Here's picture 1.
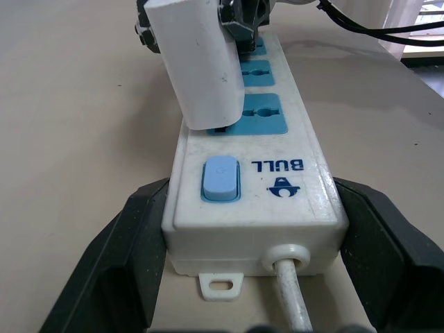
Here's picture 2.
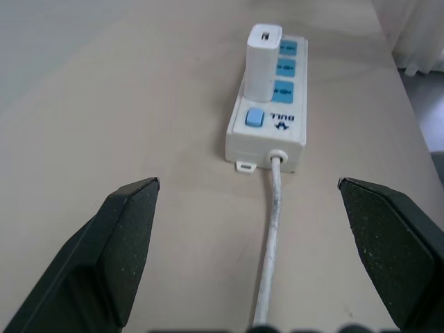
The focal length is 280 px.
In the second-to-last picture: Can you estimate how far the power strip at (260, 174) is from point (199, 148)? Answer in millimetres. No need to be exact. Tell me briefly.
Straight line: 27mm.
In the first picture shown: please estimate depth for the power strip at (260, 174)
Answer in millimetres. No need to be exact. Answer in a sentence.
The power strip at (260, 174) sits about 92mm away.
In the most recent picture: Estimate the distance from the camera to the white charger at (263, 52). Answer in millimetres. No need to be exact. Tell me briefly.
179mm.
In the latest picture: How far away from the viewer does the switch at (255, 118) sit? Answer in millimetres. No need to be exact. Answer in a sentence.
It's about 195mm away.
